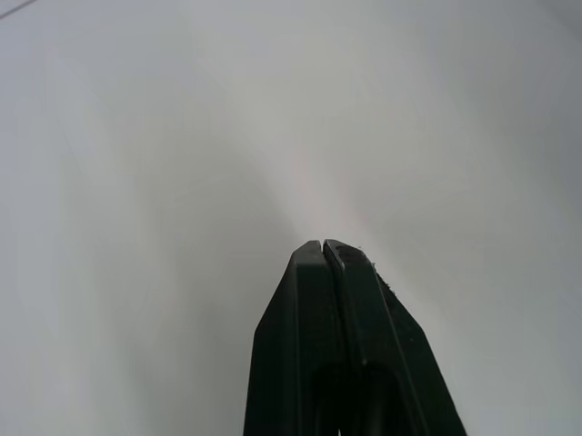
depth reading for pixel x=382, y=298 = 6.6 cm.
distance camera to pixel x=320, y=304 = 6.6 cm.
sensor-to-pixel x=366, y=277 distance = 7.0 cm.
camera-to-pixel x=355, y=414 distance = 6.0 cm.
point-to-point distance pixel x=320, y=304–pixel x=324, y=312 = 0.2 cm.
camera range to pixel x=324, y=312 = 6.4 cm.
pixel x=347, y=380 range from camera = 5.9 cm.
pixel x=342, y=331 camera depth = 6.2 cm.
